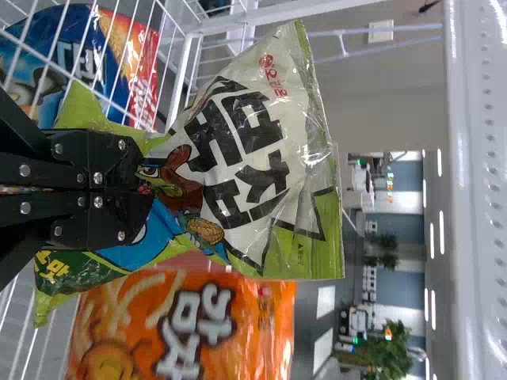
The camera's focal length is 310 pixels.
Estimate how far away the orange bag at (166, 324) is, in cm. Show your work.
Real span ~ 20.9 cm
Endpoints: (74, 324), (292, 324)
Span in the image = 292 - 74 = 218 px
Depth = focal length * real span / span in the image = 310 * 20.9 / 218 = 29.7 cm
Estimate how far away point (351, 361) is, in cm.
647.8
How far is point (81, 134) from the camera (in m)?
0.123
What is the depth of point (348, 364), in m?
6.408
